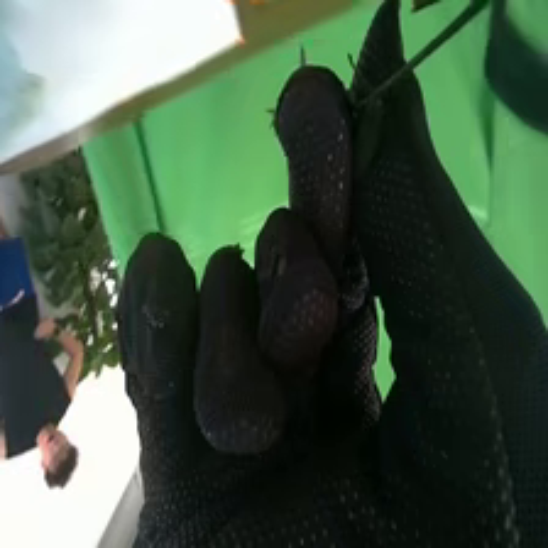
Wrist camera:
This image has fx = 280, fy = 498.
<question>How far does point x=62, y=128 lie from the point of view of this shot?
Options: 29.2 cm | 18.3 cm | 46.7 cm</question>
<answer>29.2 cm</answer>
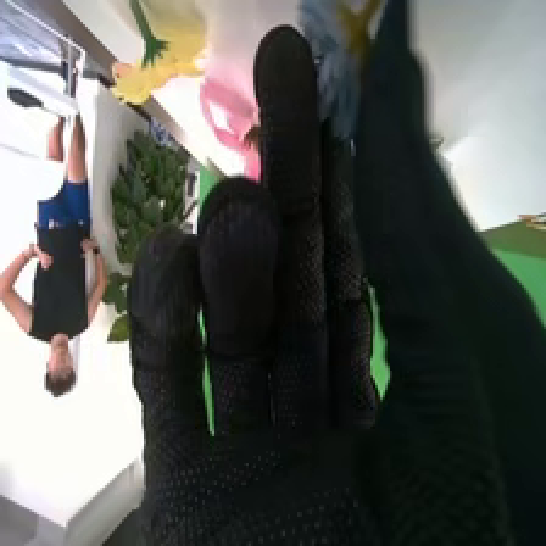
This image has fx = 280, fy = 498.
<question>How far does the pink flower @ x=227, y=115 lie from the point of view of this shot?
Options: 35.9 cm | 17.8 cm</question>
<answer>17.8 cm</answer>
